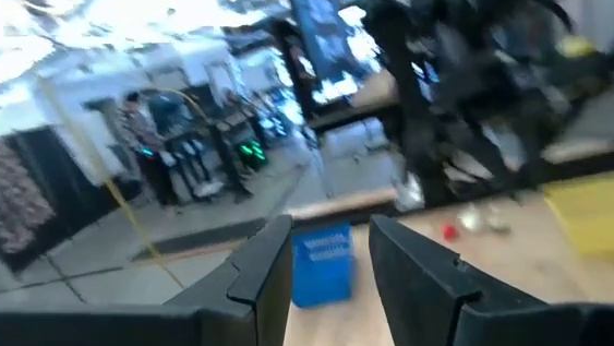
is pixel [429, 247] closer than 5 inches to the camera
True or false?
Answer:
True
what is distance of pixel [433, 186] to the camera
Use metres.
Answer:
~0.686 metres
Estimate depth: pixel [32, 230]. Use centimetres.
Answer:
~398.4 centimetres
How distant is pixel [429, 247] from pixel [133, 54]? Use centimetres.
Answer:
~522.1 centimetres
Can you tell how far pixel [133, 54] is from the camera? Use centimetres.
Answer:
~451.6 centimetres
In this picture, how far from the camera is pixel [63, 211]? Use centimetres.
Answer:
~427.8 centimetres
